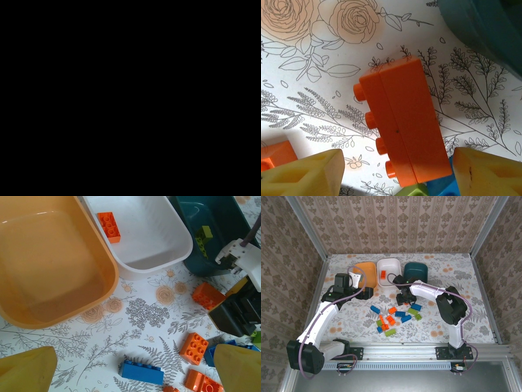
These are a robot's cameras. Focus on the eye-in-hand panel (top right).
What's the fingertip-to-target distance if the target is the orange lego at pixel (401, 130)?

Looks like 0.8 in.

